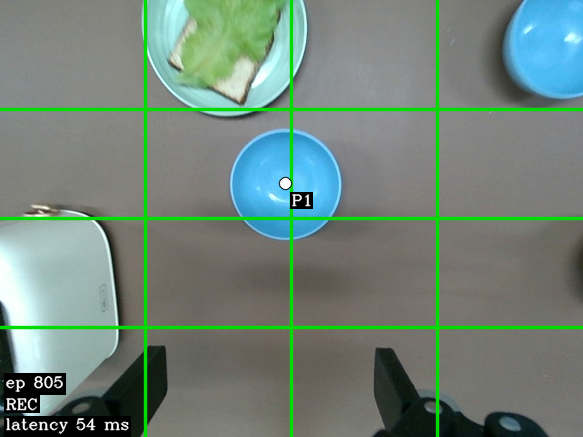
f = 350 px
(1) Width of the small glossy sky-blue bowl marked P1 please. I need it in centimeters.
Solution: 13.7 centimeters.
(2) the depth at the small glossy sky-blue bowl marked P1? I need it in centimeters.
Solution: 47.0 centimeters.
